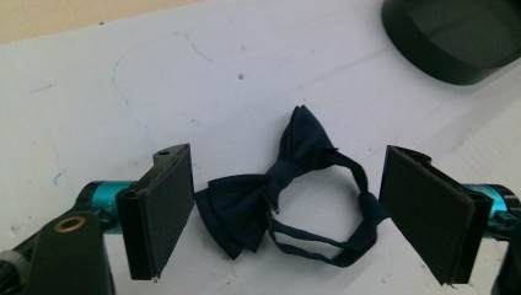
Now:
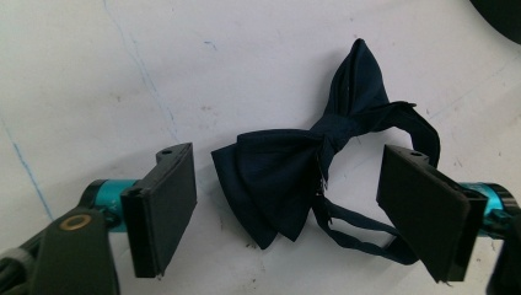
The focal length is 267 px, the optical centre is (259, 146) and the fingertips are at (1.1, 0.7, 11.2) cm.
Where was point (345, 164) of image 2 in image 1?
[298, 195]
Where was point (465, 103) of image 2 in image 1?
[404, 139]
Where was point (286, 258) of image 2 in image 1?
[253, 267]
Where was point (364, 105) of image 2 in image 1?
[303, 151]
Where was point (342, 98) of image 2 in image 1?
[285, 149]
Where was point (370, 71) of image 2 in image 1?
[308, 127]
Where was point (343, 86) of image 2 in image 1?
[287, 140]
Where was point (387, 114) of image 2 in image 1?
[319, 157]
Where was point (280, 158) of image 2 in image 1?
[240, 195]
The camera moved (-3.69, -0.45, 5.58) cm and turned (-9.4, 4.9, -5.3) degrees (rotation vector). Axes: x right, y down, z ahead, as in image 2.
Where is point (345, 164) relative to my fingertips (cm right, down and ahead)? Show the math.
In image 1: (298, 195)
Lens distortion: small
With the camera's turn undone = (298, 195) rotated by (9.4, -4.9, 5.3) degrees = (272, 153)
Disparity in x = 272 - 345 = -73 px
Pixels from centre = 272 - 259 = 13 px
Depth = (focal length × move right - pixels from centre × move ahead) / disparity = (267 × (-3.69) - 13 × 5.58) / (-73) = (-985.23 - 72.54) / (-73) = -1057.77 / (-73) = 14.5 cm
Right of the camera = (x - centre x) × depth / focal length = (345 - 259) × 14.5 / 267 = 4.7 cm
Down from the camera = (y - centre y) × depth / focal length = (164 - 146) × 14.5 / 267 = 1.0 cm
From the fingertips = (right, down, depth) - fingertips = (4.7, 1.0, 14.5) - (1.1, 0.7, 11.2) = (3.6, 0.3, 3.3) cm
Between the fingers? no
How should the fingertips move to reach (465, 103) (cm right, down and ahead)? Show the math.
In image 1: (404, 139)
Lens distortion: small
With the camera's turn undone = (404, 139) rotated by (9.4, -4.9, 5.3) degrees = (379, 108)
Disparity in x = 379 - 465 = -86 px
Pixels from centre = 379 - 259 = 120 px
Depth = (focal length × move right - pixels from centre × move ahead) / disparity = (267 × (-3.69) - 120 × 5.58) / (-86) = (-985.23 - 669.6) / (-86) = -1654.83 / (-86) = 19.2 cm
Right of the camera ≈ 15.0 cm
Down from the camera ≈ -3.1 cm
From the fingertips = (right, down, depth) - fingertips = (15.0, -3.1, 19.2) - (1.1, 0.7, 11.2) = (13.9, -3.8, 8.0) cm
Between the fingers? no
